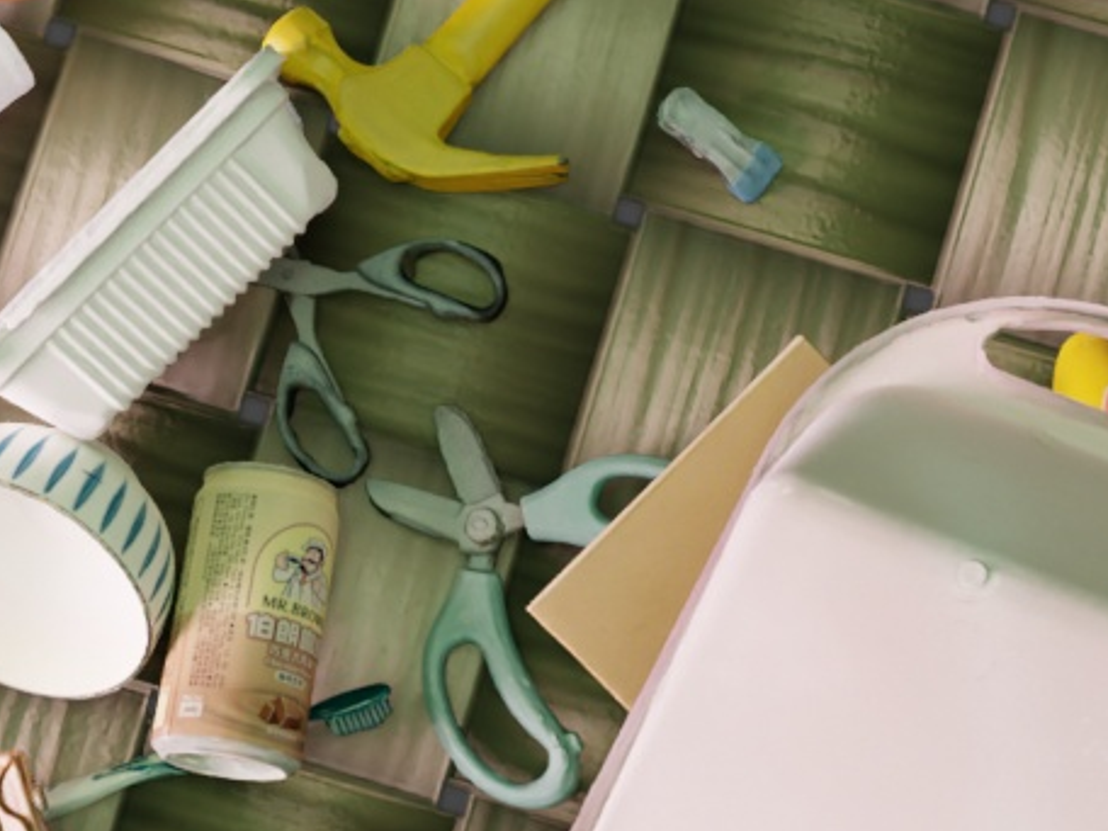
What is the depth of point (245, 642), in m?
0.84
